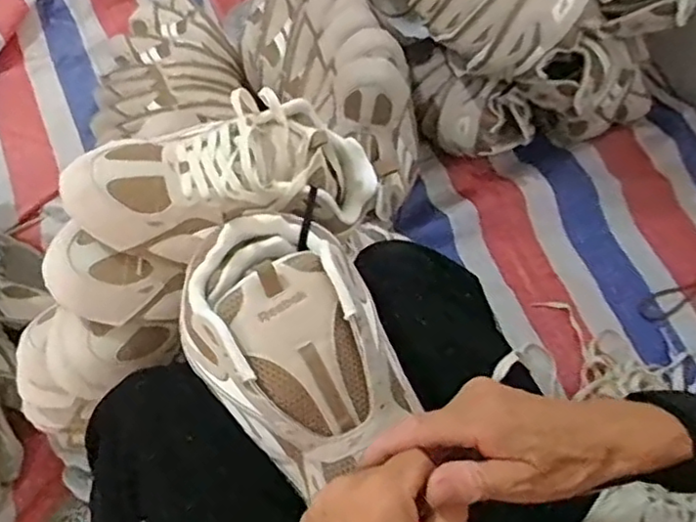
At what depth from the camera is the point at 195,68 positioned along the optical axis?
2.929 ft

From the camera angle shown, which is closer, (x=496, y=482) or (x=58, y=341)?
(x=496, y=482)

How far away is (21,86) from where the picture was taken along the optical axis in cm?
103.5

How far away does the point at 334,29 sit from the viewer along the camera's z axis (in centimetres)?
85.2

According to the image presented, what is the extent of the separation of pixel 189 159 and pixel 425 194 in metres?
0.56

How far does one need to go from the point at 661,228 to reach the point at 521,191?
196 millimetres

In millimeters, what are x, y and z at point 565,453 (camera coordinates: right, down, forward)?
(105, 95, 339)

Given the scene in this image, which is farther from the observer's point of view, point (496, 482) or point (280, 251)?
point (280, 251)

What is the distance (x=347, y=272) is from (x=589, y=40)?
22.92 inches

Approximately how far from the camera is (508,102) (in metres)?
0.94

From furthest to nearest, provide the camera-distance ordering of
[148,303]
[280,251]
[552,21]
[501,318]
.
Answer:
[501,318]
[552,21]
[148,303]
[280,251]

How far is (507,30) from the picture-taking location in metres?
0.79

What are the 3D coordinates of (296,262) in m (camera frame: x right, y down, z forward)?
(-0.035, 0.001, 0.428)

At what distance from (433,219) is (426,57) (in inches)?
9.17

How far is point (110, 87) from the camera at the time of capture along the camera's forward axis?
94.9cm

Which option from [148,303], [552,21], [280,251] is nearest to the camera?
[280,251]

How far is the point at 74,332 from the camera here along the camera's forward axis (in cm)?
53.6

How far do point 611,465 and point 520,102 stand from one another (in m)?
0.67

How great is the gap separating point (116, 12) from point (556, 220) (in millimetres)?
833

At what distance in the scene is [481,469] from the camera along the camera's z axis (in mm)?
334

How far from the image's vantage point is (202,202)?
19.65 inches

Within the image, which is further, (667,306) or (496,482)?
(667,306)

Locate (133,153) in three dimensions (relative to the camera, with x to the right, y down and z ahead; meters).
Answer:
(-0.173, -0.086, 0.501)
